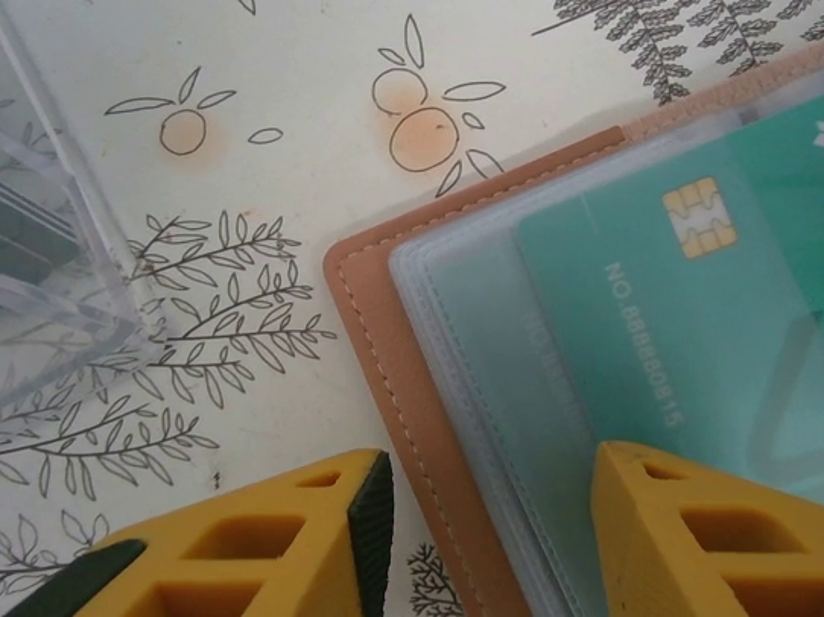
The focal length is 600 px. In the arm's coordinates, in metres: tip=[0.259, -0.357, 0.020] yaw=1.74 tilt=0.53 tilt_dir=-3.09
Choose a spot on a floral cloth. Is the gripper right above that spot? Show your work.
Floral cloth: at (304, 9)
Going straight down, the gripper lands at: (490, 468)
Offset right in the picture ≈ -0.032 m
Offset up in the picture ≈ 0.082 m
Picture right, in the arm's axes = (cos(yaw), sin(yaw)) = (cos(1.74), sin(1.74)) = (-0.168, 0.986)
Picture up, in the arm's axes = (-sin(yaw), cos(yaw)) = (-0.986, -0.168)
Move = offset right * picture right + offset up * picture up = -0.032 * (-0.168, 0.986) + 0.082 * (-0.986, -0.168) = (-0.075, -0.045) m
Target = tip + move = (0.259, -0.357) + (-0.075, -0.045) = (0.184, -0.402) m
Distance to move = sqrt((-0.075)^2 + (-0.045)^2) = 0.087 m
Lined up (within 0.02 m)? 0.087 >= 0.02, so no
